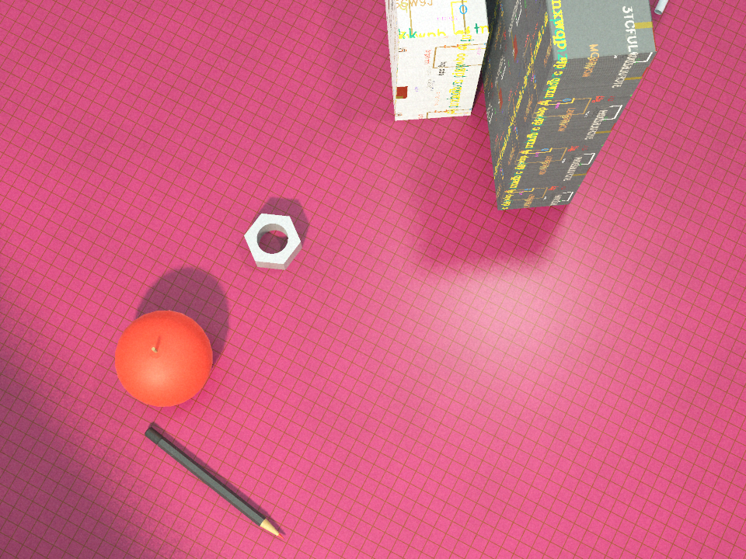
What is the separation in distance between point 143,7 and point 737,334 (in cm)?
55.0

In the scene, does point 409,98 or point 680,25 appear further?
point 680,25

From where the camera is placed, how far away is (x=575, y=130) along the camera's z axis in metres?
0.769

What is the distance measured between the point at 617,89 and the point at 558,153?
0.114 m

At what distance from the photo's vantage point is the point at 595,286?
930mm

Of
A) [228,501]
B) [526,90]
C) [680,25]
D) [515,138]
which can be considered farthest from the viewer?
[680,25]

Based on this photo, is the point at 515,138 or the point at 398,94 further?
the point at 398,94

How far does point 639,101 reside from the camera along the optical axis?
96.4cm

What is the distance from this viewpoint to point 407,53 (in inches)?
32.71

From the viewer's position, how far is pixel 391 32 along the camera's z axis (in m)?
0.916

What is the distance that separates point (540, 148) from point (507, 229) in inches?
5.84

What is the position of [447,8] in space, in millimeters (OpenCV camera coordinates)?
(51, -186, 809)

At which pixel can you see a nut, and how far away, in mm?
(269, 225), 925 mm

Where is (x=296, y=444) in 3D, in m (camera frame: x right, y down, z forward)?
(-0.059, 0.126, 0.903)

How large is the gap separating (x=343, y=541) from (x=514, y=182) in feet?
0.976

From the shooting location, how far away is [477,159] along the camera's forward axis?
0.953 meters

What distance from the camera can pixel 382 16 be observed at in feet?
3.217

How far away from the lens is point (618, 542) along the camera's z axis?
0.887m
